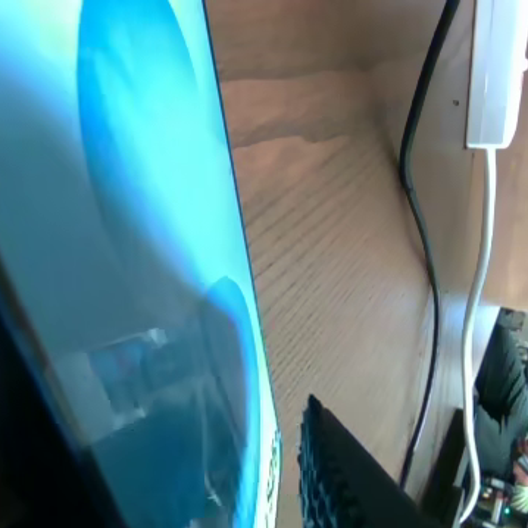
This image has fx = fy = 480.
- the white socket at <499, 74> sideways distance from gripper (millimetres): right by 167
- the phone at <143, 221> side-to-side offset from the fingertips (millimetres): left by 13
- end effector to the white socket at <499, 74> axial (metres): 0.249
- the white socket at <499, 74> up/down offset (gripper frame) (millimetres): up by 49
